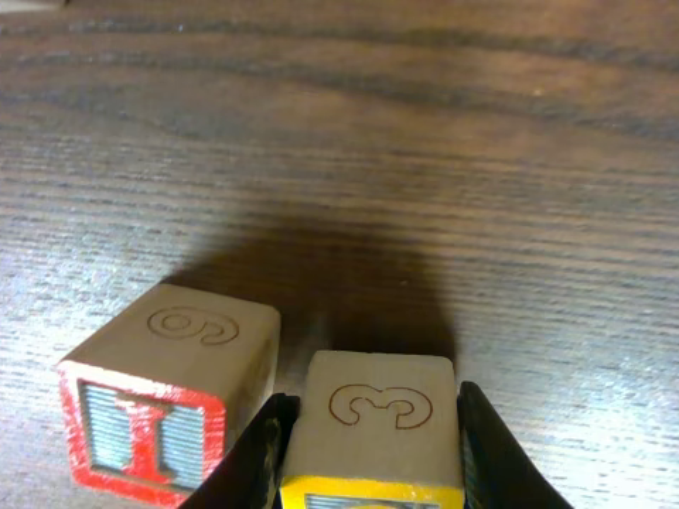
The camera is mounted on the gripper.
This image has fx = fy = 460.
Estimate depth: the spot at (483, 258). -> The spot at (483, 258) sits about 3.5 in away.
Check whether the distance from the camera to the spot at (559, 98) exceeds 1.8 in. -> yes
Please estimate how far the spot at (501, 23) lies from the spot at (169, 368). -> About 3.2 in, straight-line.
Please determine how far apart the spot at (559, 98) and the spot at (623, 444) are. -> roughly 3.1 in
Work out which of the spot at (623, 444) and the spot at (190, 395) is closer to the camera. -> The spot at (190, 395).
